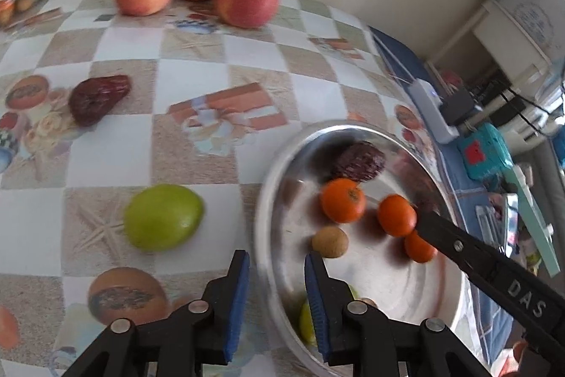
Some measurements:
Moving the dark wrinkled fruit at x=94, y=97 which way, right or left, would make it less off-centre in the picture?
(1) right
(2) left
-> 1
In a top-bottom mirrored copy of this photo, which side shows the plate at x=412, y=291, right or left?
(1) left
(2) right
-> 2
